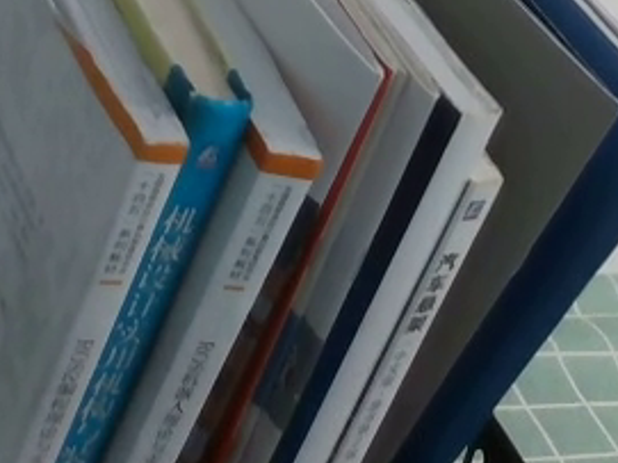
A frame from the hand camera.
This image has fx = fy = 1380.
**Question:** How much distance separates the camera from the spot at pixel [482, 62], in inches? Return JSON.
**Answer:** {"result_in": 18.7}

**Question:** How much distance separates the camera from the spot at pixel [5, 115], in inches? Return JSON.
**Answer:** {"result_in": 17.2}

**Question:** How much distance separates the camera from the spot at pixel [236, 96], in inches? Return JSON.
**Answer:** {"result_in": 15.2}

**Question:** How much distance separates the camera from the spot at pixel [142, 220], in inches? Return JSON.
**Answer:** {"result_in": 14.9}

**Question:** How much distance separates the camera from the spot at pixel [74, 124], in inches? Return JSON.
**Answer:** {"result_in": 15.5}

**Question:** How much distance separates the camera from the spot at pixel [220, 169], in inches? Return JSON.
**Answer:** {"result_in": 15.3}

